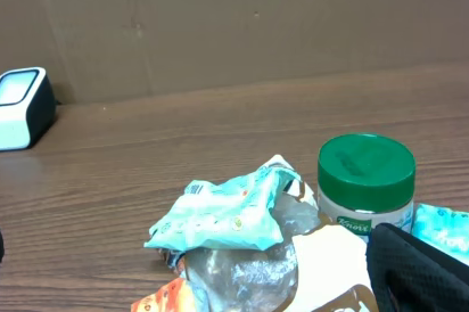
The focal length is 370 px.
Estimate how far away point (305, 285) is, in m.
0.23
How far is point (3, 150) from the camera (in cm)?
56.1
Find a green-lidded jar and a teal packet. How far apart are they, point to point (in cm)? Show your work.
Green-lidded jar: pixel (368, 167), depth ~ 25.5 cm
Teal packet: pixel (461, 232), depth ~ 25.7 cm
Difference across the image ~ 8.1 cm
Depth difference = 25.7 - 25.5 = 0.2 cm
Straight-line distance = sqrt(difference across the image**2 + depth difference**2) = sqrt(8.1**2 + 0.2**2) = 8.1 cm
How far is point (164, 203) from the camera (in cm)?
38.9
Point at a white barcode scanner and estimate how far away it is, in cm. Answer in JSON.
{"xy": [16, 111], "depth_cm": 53.6}
